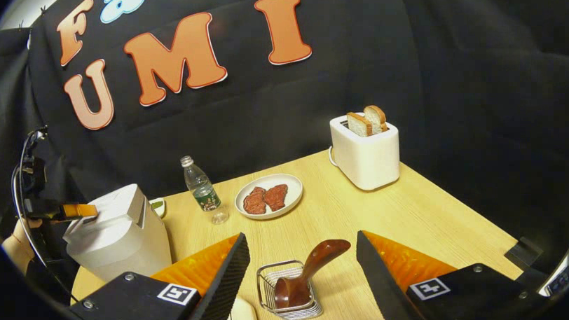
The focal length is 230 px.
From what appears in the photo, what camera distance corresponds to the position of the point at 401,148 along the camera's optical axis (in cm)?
93.6

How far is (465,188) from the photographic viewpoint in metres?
0.707

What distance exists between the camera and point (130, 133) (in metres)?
0.760

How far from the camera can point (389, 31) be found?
2.300 feet

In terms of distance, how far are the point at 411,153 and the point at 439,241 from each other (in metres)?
0.741

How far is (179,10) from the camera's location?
0.570 m

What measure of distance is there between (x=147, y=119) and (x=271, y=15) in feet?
2.101

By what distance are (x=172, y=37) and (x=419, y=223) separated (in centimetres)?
96.4

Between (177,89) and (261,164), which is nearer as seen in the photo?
(177,89)

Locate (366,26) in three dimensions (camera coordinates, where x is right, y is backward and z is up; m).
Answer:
(0.315, -0.687, 0.586)

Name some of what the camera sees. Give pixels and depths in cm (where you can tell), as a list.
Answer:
- chopstick holder (289,293)
- plate (270,197): 63.0 cm
- water bottle (201,188)
- rice cooker (117,234)
- toaster (366,153): 49.1 cm

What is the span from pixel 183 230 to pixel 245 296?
33.6 cm

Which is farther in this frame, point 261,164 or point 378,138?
point 261,164

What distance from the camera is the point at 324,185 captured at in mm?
636

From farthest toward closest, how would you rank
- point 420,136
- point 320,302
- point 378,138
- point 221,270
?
point 420,136
point 378,138
point 320,302
point 221,270

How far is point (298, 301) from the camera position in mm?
250

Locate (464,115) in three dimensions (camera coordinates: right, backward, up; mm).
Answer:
(660, -618, 168)

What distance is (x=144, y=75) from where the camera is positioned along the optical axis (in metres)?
0.663
